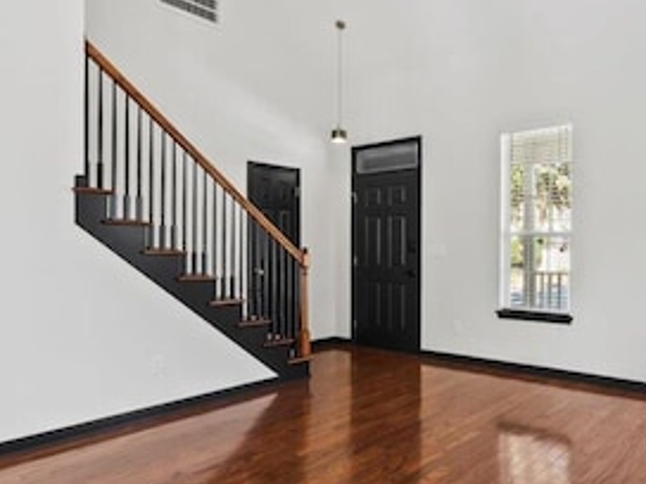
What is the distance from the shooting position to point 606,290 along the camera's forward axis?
4.64 meters

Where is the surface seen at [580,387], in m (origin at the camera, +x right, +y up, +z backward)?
(2.24, -1.25, -4.66)

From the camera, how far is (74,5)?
12.9 feet

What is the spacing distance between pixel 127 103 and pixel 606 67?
390 centimetres

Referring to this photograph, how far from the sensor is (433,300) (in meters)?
6.08

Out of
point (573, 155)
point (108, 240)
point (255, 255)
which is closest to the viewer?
point (108, 240)

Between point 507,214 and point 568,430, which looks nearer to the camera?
point 568,430

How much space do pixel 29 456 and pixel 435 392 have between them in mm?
2870

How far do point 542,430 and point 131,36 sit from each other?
465 cm

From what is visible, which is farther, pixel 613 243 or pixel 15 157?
pixel 613 243

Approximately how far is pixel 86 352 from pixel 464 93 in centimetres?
413

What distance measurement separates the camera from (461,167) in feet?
19.0

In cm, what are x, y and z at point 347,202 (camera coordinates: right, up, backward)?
(38, 48, -703)

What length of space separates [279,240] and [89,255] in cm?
166

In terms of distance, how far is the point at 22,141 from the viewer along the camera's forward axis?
12.2 ft

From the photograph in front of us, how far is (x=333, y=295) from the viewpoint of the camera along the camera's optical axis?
280 inches

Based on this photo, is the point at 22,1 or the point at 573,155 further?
the point at 573,155

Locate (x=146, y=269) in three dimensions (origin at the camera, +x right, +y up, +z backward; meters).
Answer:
(-1.20, -0.19, -4.28)

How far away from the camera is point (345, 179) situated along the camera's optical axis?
23.1 feet

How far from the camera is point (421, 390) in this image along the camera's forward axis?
4.82 meters

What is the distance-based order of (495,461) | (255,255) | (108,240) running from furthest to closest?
1. (255,255)
2. (108,240)
3. (495,461)

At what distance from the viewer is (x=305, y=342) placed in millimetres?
5392

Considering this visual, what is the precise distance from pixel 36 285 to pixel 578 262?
413 cm
